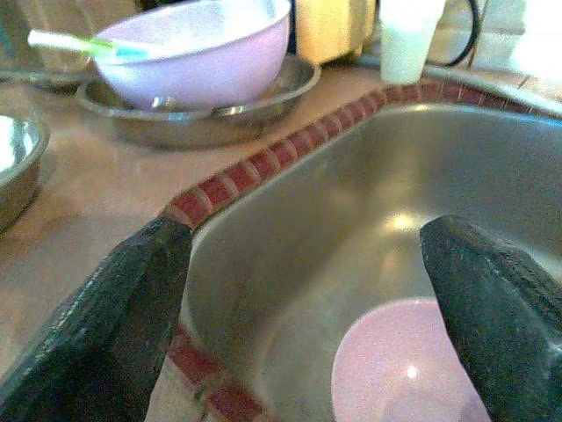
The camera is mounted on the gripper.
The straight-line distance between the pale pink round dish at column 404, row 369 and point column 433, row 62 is 30 cm.
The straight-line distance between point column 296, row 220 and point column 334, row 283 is 8 cm.
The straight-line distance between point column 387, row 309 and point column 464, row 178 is 15 cm.
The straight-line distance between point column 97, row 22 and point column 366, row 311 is 36 cm.
